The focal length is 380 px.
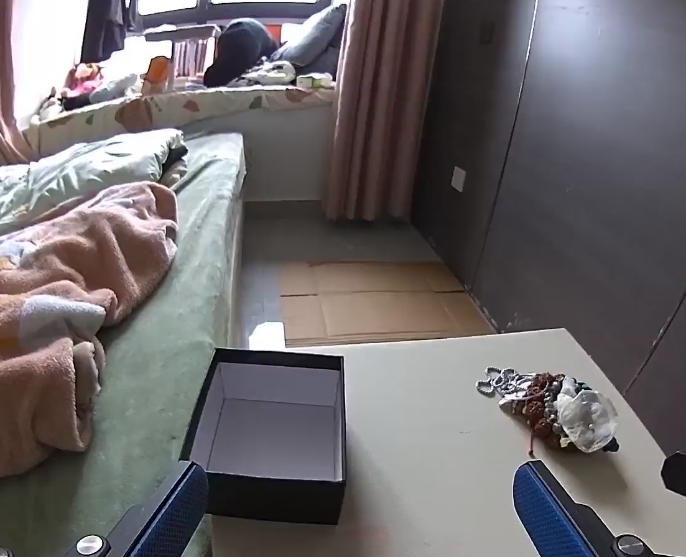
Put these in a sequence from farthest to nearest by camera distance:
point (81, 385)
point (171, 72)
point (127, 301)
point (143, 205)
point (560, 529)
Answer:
1. point (171, 72)
2. point (143, 205)
3. point (127, 301)
4. point (81, 385)
5. point (560, 529)

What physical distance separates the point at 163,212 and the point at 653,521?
2.587ft

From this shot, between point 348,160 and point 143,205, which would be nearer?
point 143,205

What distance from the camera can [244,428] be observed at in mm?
284

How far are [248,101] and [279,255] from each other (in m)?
0.71

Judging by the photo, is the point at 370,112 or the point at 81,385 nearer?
the point at 81,385

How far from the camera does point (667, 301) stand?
555 millimetres

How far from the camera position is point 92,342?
1.032ft

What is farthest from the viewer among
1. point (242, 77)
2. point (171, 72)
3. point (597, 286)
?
point (242, 77)

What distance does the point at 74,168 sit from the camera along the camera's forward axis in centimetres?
69.8

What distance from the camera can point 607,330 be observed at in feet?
2.35

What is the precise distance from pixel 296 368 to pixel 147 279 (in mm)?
271

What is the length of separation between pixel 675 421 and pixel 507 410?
53.0 cm

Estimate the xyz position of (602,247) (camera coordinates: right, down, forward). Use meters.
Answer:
(0.591, -0.101, 0.740)

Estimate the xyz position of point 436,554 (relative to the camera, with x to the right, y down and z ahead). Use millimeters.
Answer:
(63, 182, 202)

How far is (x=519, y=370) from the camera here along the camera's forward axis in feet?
1.23

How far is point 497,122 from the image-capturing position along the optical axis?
1.15m

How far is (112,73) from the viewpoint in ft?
6.10

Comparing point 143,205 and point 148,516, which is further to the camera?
point 143,205

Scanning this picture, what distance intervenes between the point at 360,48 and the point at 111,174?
1.11 m

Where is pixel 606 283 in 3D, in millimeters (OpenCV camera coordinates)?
(596, -16, 728)

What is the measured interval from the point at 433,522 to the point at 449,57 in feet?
5.54

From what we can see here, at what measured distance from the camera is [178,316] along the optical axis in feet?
1.36
